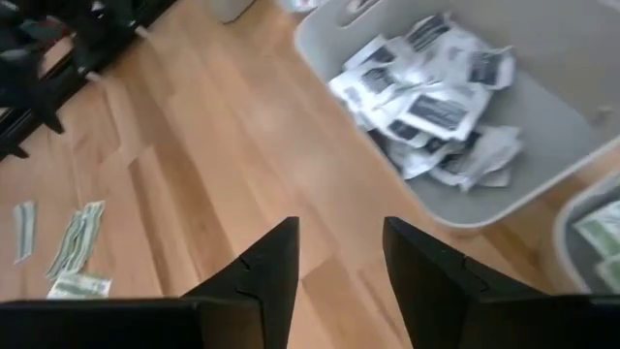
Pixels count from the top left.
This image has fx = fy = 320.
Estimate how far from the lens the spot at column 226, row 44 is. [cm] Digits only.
40.2
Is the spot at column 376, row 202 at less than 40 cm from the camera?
Yes.
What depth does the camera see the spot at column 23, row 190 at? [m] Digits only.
0.470
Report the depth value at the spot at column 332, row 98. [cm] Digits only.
30.8
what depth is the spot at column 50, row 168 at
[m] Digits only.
0.463
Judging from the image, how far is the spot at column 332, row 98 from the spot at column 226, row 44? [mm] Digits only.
187
